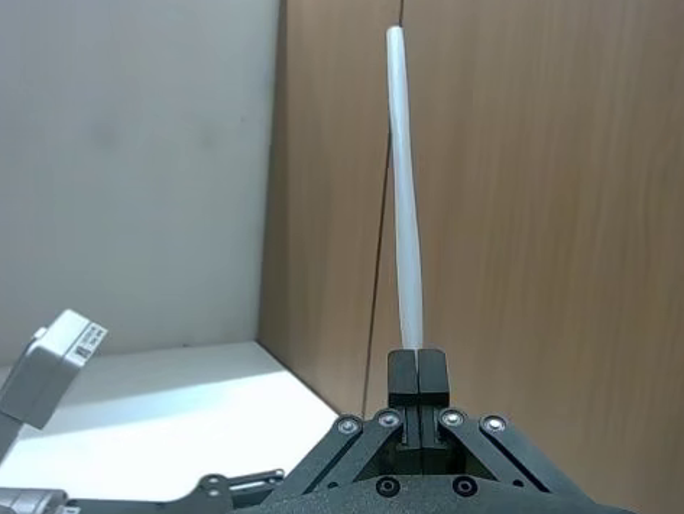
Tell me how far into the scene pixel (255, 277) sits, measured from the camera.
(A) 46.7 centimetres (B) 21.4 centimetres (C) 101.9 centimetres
(C)

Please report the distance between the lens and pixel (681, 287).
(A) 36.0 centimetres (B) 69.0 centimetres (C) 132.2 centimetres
(A)

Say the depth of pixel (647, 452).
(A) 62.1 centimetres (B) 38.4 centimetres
(B)

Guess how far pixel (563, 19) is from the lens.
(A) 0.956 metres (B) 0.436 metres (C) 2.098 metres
(B)

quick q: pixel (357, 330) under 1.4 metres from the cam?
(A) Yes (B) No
(A)

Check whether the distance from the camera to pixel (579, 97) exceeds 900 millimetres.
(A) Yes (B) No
(B)

